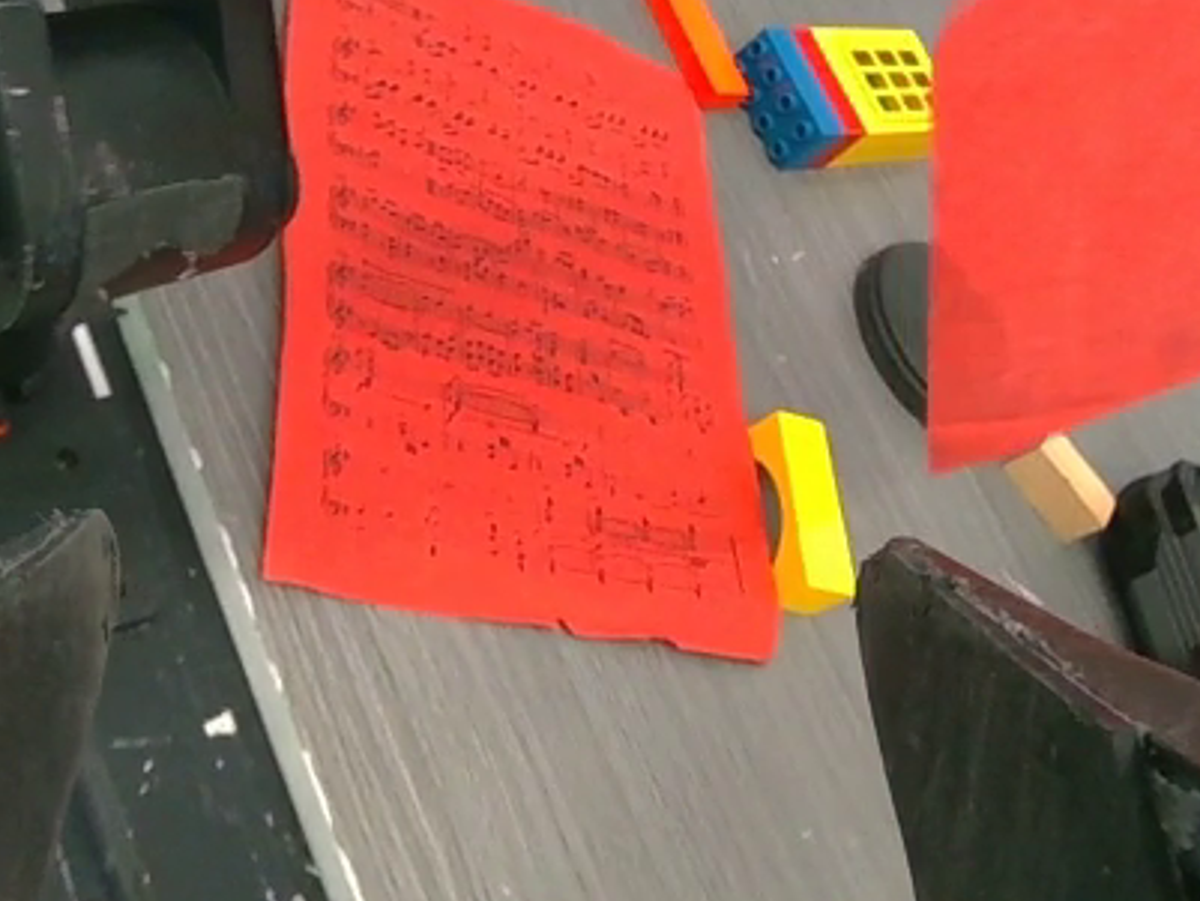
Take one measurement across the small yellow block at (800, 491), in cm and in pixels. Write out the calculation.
Physical size ≈ 8.1 cm
Endpoints: (787, 412), (821, 612)
Apparent size = sqrt((821 - 787)^2 + (612 - 412)^2) = 203 px
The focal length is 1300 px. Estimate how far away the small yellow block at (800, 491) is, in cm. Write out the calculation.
Distance = focal length * physical size / apparent size = 1300 * 8.1 / 203 = 51.9 cm
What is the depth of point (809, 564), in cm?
49.0
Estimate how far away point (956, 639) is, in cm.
12.0
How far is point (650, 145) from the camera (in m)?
0.588
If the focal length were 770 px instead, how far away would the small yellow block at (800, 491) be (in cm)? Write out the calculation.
Distance = focal length * physical size / apparent size = 770 * 8.1 / 203 = 30.7 cm
